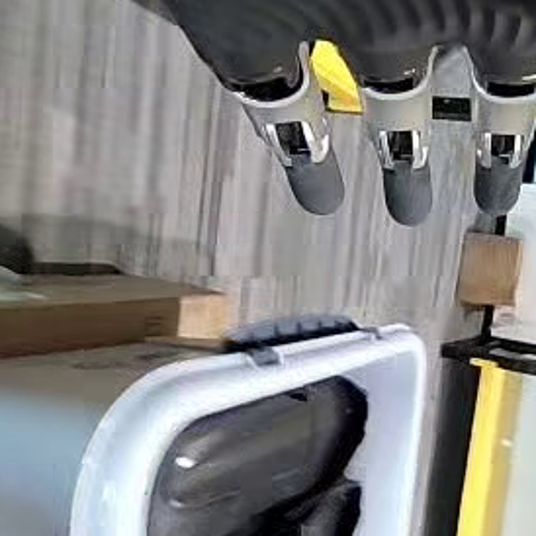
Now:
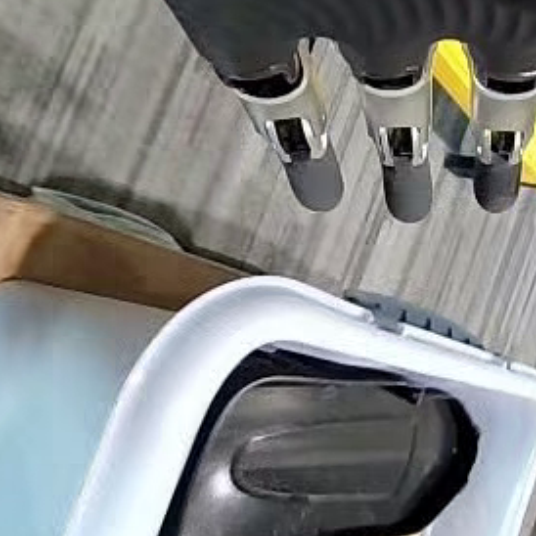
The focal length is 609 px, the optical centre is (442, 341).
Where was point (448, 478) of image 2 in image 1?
[348, 436]
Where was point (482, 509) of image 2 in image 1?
[382, 440]
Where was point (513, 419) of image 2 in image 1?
[392, 373]
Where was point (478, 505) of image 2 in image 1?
[378, 439]
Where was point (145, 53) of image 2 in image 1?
out of view
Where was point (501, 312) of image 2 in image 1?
[365, 222]
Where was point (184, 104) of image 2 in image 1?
out of view
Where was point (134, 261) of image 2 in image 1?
out of view
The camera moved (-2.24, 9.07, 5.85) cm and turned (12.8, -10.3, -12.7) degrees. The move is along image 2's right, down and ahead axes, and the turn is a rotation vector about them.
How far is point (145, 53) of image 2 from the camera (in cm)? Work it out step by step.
In image 1: out of view, so can't triangulate
Depth by eye ≈ 56.5 cm
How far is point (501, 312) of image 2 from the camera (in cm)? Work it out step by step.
In image 1: (365, 222)
Lens distortion: small
With the camera's turn undone = (365, 222) rotated by (-12.8, 10.3, 12.7) degrees = (487, 357)
Shift in y = 357 - 312 = 45 px
Pixels from centre = 357 - 341 = 16 px
Depth = (focal length · move down - pixels from centre · move ahead) / shift = (609 · 9.07 - 16 · 5.85) / 45 = (5523.63 - 93.6) / 45 = 5430.03 / 45 = 120.7 cm
